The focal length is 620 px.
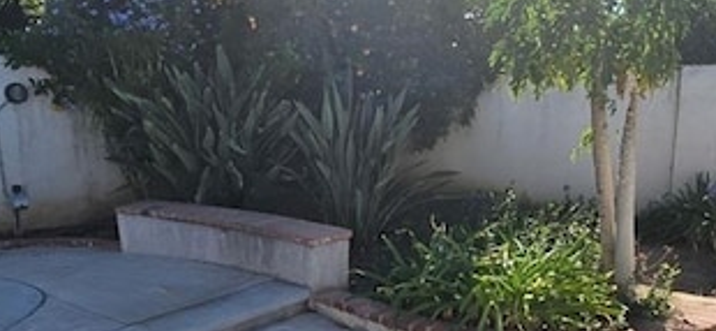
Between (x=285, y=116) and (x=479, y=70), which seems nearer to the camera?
(x=285, y=116)

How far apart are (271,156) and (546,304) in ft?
11.8

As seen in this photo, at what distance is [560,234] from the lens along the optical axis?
17.7 ft

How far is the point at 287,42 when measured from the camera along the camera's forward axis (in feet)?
22.3

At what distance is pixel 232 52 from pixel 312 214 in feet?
6.86

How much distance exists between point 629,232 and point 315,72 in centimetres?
382

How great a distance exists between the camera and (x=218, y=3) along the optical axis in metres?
7.41

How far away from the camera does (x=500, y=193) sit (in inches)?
302

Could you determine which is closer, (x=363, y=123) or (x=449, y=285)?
(x=449, y=285)

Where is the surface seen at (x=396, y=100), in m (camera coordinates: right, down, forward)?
(0.40, -0.66, 6.39)

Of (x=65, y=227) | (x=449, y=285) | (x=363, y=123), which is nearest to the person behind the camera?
(x=449, y=285)

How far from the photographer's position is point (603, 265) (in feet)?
15.3

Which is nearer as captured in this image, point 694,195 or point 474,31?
point 694,195

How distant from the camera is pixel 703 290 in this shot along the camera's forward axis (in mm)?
5222

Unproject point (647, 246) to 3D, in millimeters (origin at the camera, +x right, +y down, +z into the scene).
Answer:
(3024, 848, 6332)

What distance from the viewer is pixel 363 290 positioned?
488 centimetres

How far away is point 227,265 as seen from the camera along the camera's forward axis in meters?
5.53

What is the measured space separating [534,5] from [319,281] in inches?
102

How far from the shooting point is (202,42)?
7276mm

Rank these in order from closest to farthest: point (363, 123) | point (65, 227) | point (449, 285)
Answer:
point (449, 285), point (363, 123), point (65, 227)

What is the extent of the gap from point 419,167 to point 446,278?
4143mm

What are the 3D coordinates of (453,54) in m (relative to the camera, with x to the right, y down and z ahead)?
(1.17, -1.33, 7.52)

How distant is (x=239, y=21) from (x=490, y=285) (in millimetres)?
4526
